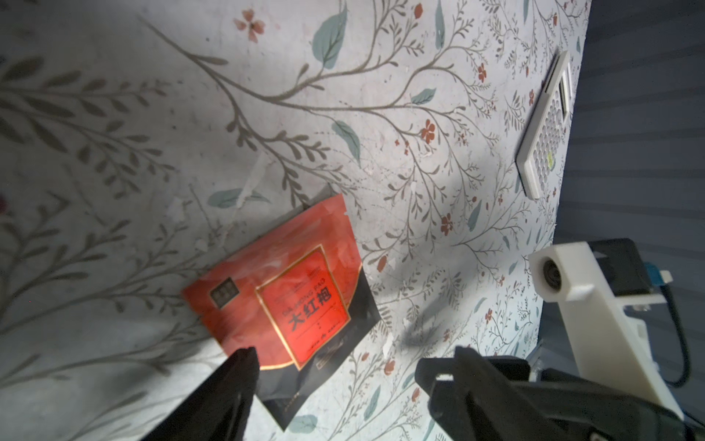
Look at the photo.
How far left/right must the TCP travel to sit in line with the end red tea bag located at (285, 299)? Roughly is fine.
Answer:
Left by 3 centimetres.
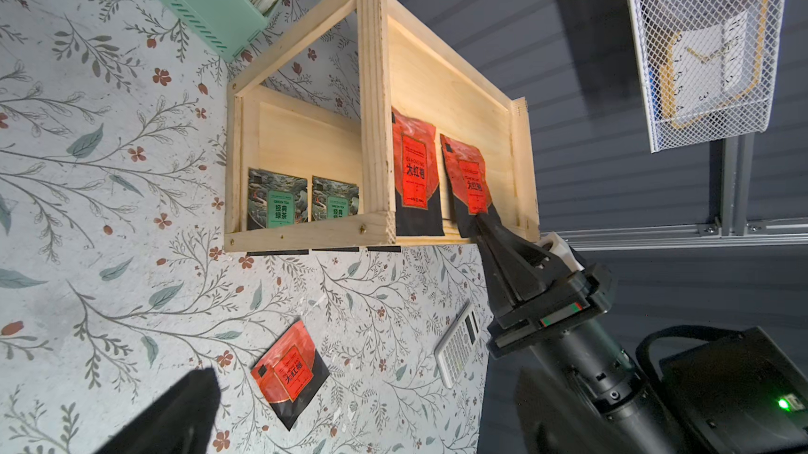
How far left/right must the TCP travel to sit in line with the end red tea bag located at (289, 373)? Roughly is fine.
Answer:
Left by 9 centimetres.
